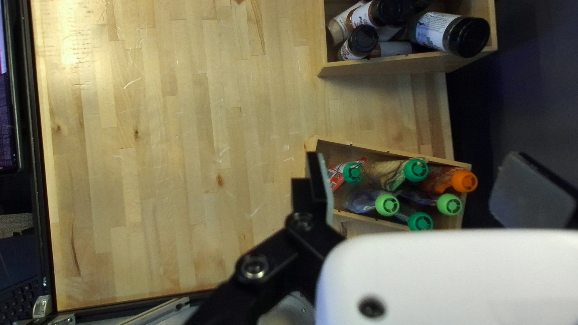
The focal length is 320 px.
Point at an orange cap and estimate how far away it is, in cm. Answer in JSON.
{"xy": [464, 180], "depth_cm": 45.0}
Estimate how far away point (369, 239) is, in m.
0.093
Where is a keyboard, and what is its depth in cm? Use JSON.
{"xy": [19, 296], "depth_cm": 55.8}
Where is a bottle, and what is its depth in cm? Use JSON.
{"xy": [454, 34], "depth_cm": 45.4}
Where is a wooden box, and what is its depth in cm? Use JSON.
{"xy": [340, 150], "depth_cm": 60.3}
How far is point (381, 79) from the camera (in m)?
0.620
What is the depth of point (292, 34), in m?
0.607
